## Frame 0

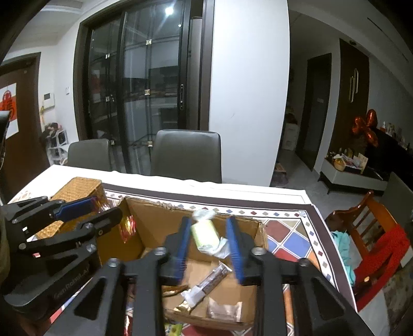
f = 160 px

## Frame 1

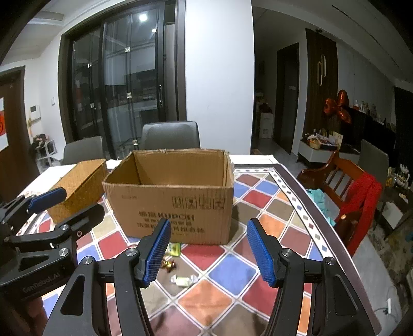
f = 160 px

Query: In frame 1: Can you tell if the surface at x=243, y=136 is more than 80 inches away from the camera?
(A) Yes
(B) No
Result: B
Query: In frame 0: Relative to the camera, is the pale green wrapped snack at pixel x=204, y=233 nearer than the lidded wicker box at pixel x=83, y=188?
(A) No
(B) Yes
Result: B
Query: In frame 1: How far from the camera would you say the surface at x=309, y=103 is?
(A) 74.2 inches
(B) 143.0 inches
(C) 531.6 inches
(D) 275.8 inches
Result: A
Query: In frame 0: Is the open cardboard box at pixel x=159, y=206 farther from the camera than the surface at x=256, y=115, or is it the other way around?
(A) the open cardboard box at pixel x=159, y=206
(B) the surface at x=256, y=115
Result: B
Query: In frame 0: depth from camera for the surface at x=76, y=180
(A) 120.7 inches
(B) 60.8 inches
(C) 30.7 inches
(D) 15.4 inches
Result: D
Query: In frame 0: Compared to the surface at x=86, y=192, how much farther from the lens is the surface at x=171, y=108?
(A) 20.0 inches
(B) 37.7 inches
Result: B
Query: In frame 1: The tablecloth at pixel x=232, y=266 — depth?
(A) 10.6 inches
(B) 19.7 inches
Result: A
